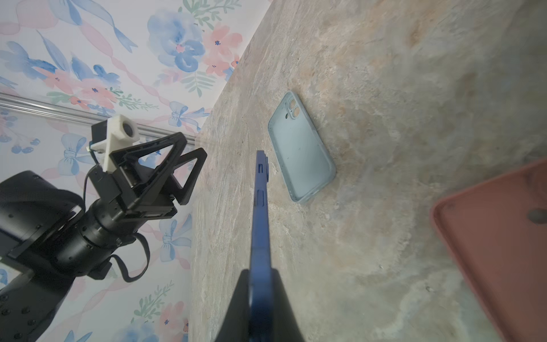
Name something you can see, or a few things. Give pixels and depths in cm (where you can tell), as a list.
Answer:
- pink case [497,242]
- dark blue phone [260,221]: 9.1 cm

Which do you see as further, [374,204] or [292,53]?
[292,53]

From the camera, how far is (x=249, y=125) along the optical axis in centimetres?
41.4

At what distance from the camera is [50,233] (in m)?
0.216

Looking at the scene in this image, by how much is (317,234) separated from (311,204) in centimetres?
3.5

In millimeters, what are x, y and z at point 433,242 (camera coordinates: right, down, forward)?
(128, 49, 140)

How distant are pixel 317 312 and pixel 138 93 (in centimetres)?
72.2

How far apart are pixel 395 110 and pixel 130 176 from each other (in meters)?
0.269

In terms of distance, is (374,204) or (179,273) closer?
(374,204)

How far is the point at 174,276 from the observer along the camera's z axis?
2.189ft

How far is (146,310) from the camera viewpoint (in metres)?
0.596

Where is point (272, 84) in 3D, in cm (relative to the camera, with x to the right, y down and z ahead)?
(2.4, -15.0, 35.2)

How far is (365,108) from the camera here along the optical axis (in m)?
0.196

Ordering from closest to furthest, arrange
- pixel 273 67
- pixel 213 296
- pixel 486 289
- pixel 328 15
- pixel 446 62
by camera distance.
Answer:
pixel 486 289 → pixel 446 62 → pixel 328 15 → pixel 273 67 → pixel 213 296

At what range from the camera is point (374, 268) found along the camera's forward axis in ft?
0.562

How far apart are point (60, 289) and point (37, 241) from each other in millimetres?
56

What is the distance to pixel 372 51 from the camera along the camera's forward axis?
197 millimetres

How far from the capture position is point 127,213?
0.197 m
